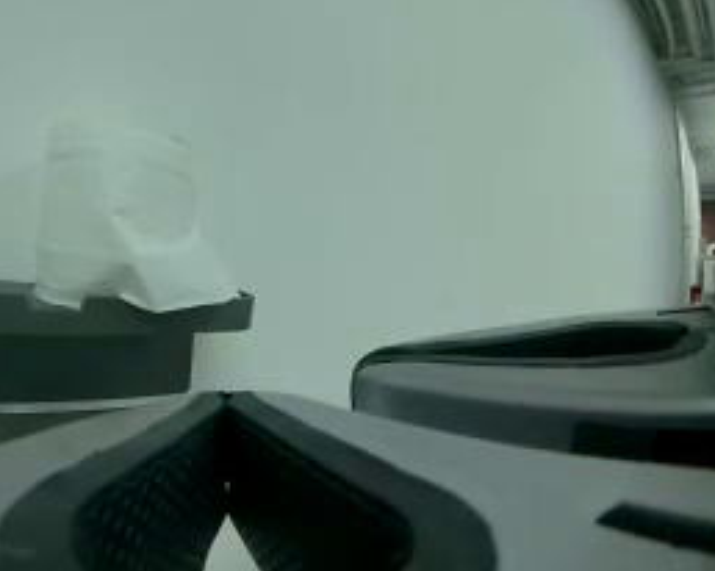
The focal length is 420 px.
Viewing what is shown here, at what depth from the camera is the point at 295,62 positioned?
35.9cm

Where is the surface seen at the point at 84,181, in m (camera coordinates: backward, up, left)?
(-0.172, 0.049, 0.134)

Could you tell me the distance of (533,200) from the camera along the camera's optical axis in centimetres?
73.8

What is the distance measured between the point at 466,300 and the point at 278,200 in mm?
337

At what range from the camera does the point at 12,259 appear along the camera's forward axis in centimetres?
21.5

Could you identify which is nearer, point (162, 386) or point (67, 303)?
point (67, 303)

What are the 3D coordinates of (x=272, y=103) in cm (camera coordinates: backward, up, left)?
(-34.8, 16.3, 7.0)

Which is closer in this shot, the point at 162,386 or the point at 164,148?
the point at 164,148

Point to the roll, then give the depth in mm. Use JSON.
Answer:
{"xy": [115, 217], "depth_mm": 178}

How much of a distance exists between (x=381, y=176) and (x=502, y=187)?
0.923 feet

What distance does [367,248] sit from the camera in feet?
1.486

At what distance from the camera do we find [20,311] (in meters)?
0.156

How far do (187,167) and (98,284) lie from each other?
0.086 m

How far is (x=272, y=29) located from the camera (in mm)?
336

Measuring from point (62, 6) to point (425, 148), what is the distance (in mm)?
422

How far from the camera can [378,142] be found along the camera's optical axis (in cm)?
44.8

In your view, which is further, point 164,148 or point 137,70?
point 137,70

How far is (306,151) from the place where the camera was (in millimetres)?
382
